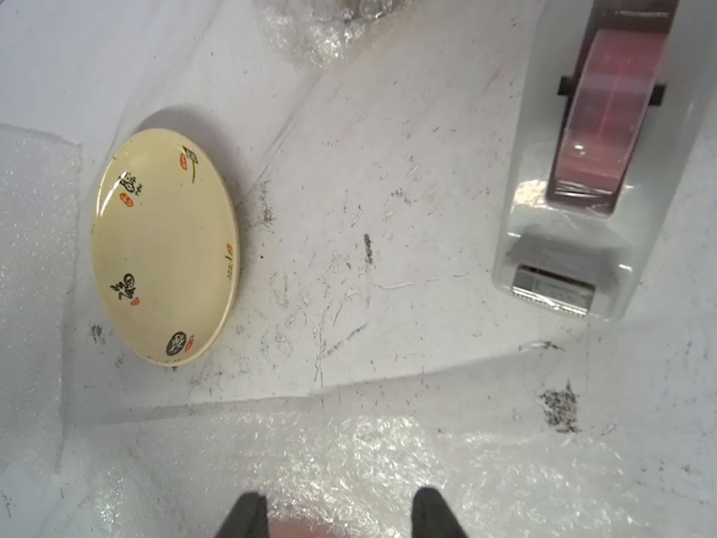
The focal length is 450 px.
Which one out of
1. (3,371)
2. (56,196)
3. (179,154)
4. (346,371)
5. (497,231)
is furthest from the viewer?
(3,371)

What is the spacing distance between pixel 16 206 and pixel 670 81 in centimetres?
52.6

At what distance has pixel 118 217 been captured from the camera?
335 millimetres

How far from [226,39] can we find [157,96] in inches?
2.90

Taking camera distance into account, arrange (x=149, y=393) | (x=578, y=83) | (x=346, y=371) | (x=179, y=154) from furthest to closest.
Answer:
(x=149, y=393)
(x=179, y=154)
(x=346, y=371)
(x=578, y=83)

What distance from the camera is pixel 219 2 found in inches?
11.19

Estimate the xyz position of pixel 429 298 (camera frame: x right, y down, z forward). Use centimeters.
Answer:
(3.5, 1.4, 23.1)

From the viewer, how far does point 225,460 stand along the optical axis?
310 millimetres

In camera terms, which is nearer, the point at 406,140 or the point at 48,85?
the point at 406,140

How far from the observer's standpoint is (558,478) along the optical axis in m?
0.208

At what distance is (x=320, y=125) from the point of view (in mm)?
255

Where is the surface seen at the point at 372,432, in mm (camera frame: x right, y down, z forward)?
(7, 86, 252)

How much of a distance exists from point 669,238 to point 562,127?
0.225 feet

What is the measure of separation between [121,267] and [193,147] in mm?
118

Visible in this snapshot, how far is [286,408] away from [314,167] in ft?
0.462

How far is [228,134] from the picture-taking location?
288mm

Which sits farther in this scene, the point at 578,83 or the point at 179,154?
the point at 179,154

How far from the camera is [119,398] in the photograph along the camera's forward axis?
36.6 cm

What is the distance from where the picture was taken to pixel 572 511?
0.677ft

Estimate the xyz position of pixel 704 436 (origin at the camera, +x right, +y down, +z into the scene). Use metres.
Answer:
(0.134, 0.061, 0.182)

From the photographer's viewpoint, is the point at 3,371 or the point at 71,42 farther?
the point at 3,371

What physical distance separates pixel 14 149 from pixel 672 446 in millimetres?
552

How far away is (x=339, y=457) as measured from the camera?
26.4cm
